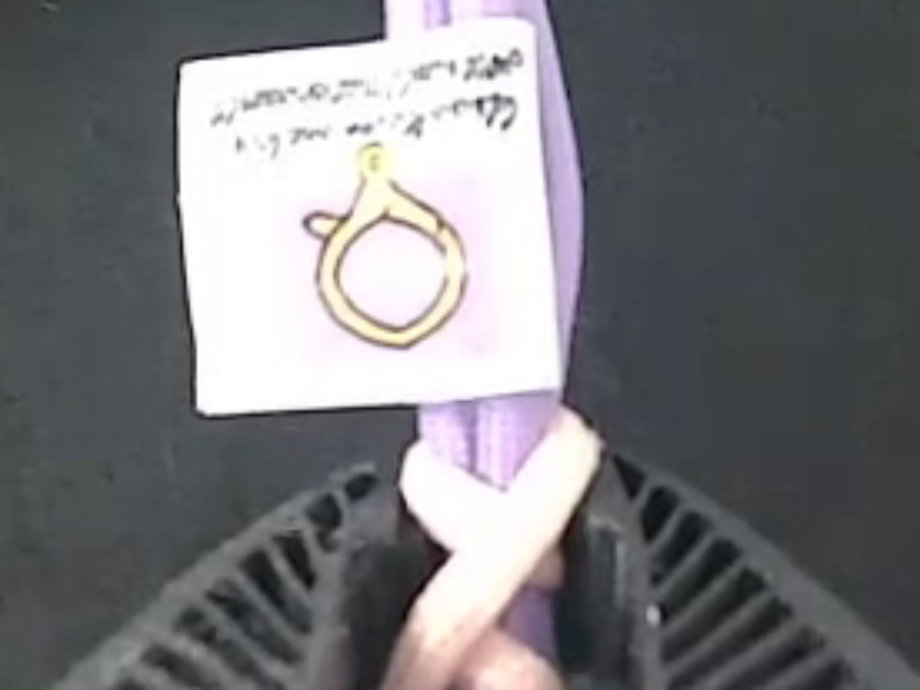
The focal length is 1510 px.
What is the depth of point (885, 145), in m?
0.369
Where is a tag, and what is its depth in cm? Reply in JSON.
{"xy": [361, 181], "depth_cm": 12.7}
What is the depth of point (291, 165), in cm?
12.9
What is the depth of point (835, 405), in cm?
34.3
